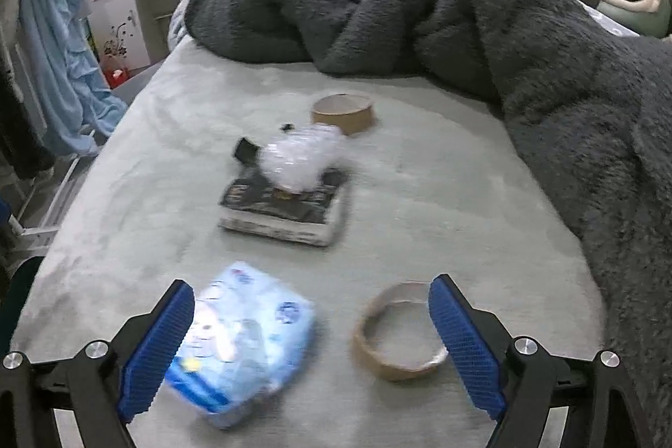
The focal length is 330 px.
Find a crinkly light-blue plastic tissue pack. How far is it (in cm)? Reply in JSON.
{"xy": [242, 348], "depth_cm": 13.6}
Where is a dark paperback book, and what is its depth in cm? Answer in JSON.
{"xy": [285, 205], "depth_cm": 19.5}
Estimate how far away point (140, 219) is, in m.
0.220
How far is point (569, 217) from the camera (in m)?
0.183
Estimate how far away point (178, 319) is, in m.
0.096
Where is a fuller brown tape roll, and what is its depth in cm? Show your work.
Position in the image: (343, 114)
Endpoints: (310, 114), (374, 114)
Span in the image = 374 − 310 = 64 px
Real span ≈ 5.7 cm
Depth = focal length × real span / span in the image = 330 × 5.7 / 64 = 29.4 cm
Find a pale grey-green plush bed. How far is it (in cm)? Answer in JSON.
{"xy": [447, 213], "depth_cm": 20.8}
